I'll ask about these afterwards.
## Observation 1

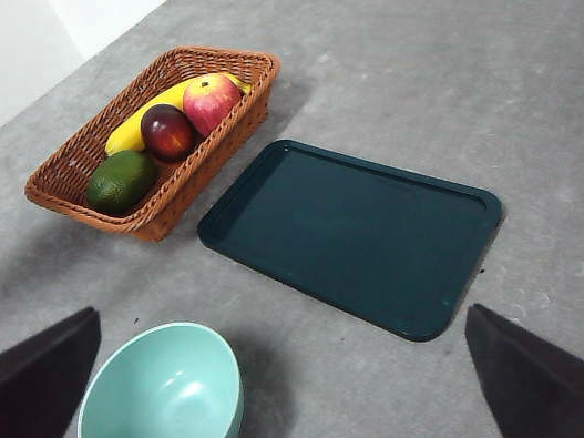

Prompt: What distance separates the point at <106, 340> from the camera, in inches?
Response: 18.4

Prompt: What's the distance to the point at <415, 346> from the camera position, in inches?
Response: 15.6

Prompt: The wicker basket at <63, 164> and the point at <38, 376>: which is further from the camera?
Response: wicker basket at <63, 164>

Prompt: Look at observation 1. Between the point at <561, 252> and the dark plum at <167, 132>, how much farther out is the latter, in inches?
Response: 5.7

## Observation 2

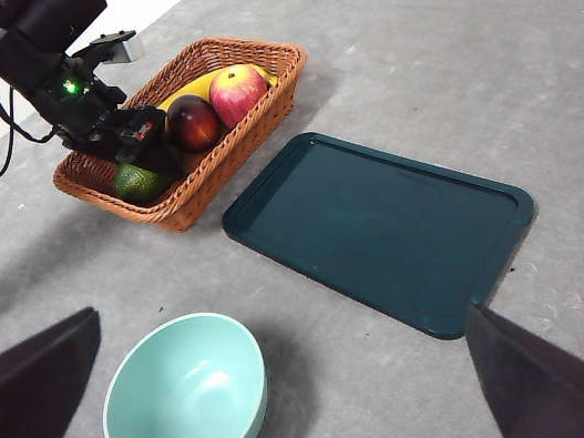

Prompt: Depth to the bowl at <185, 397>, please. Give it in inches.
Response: 15.9

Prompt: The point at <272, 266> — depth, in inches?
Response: 18.8

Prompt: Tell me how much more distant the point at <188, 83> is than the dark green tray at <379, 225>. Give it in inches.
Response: 8.6

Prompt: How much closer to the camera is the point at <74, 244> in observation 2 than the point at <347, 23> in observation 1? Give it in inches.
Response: 7.0

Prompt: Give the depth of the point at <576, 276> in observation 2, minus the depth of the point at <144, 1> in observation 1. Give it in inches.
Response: -28.8

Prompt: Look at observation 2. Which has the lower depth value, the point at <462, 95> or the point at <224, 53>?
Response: point at <462, 95>

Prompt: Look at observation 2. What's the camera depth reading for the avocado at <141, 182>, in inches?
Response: 21.2

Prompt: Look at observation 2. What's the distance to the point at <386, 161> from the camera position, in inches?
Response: 20.5

